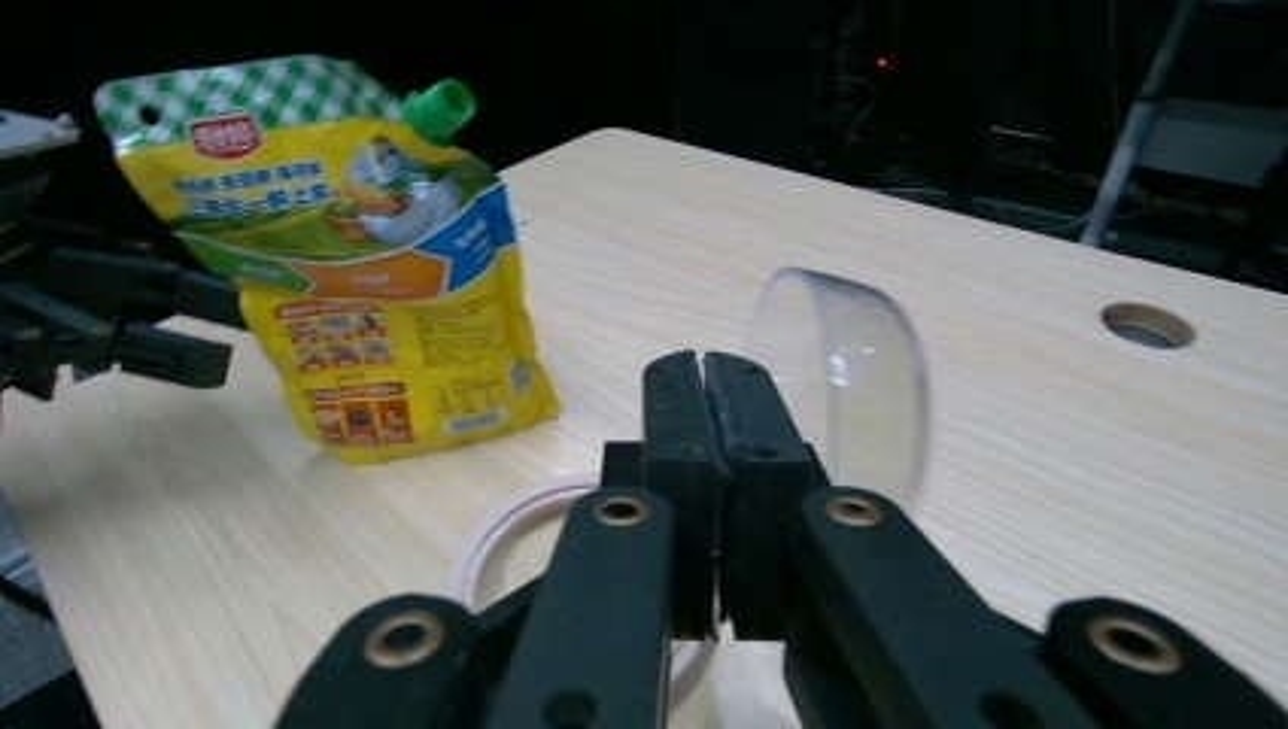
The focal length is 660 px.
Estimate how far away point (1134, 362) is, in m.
0.38
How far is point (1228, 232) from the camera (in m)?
1.59
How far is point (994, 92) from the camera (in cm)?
154.5
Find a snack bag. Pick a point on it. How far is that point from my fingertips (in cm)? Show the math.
Where the fingertips would meet: at (695, 402), depth ≈ 11.2 cm
Snack bag: at (305, 177), depth ≈ 26.7 cm
Forward = object depth − fingertip depth = 26.7 − 11.2 = 15.5 cm
Right of the fingertips ≈ -14.6 cm
Down from the fingertips ≈ -8.2 cm
Straight-line distance = √(forward² + right² + down²) = √(15.5² + (-14.6)² + (-8.2)²) = 22.8 cm
